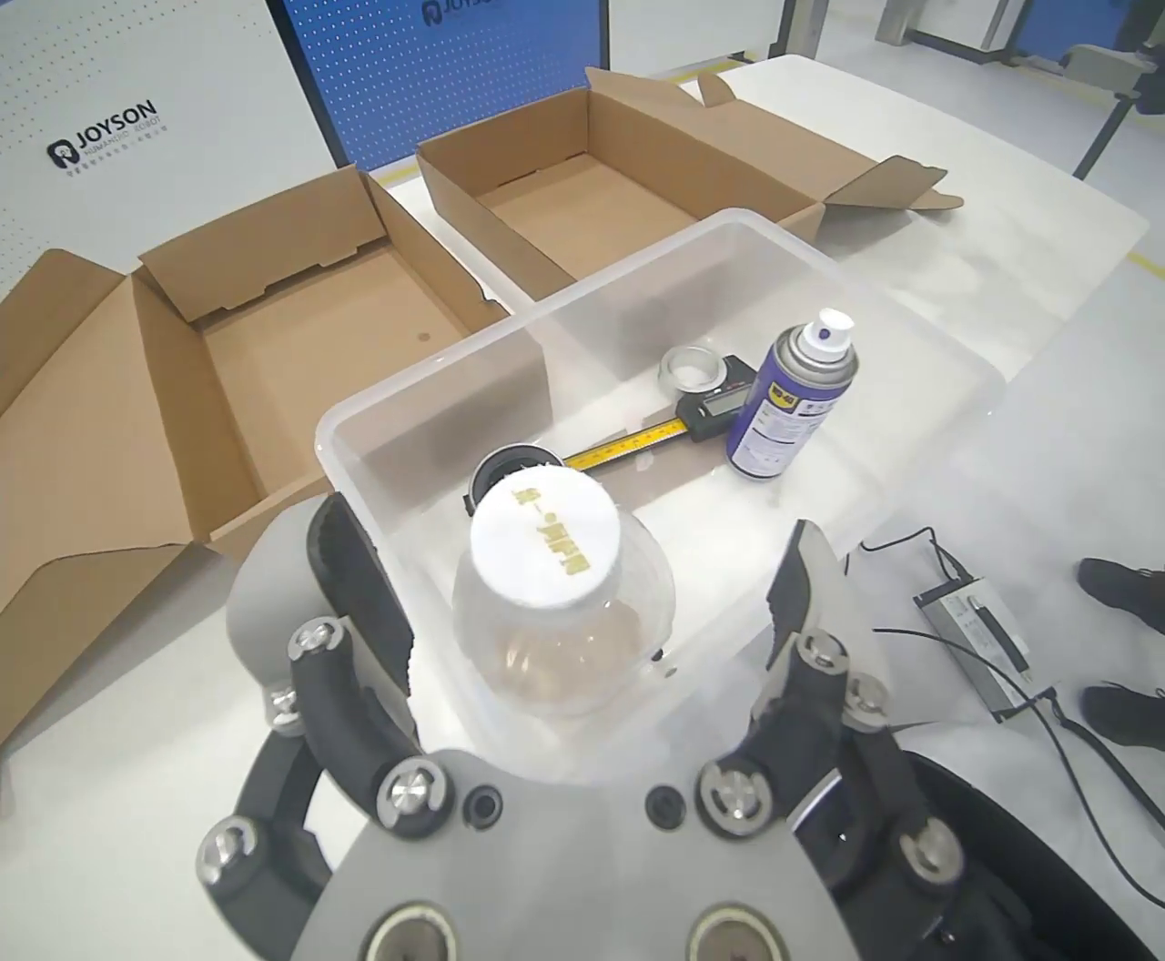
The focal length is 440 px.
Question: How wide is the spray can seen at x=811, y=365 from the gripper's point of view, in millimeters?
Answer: Close to 42 millimeters.

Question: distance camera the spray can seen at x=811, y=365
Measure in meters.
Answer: Maybe 0.205 meters.

